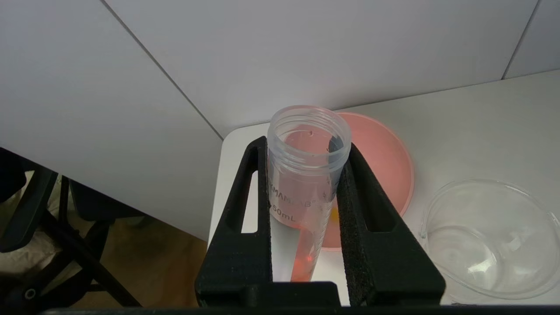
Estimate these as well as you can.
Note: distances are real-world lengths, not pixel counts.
Please compute the straight-line distance between point (206, 153) and point (456, 228). Tell me briefly.
About 39.7cm, straight-line.
What is the depth value of point (478, 271)? Answer in a sentence.
Its depth is about 26.8cm.
Of point (456, 228) and point (472, 102), which is a longer way from the camera? Answer in a sentence.
Point (472, 102), it's more distant.
When you look at this picture and think about how far things are from the camera, which would you say is nearer, point (99, 215) or point (170, 296)? Answer in a sentence.
I'd say point (99, 215).
Distance of point (206, 153) from the lens? Answer in a sentence.
That's 51.9cm.
Work out how far point (478, 271) is from point (484, 216). Answer in a sentence.
The distance is about 5.4cm.
Find the distance between point (484, 216) and the camera. Tell me briefly.
Approximately 26.0cm.
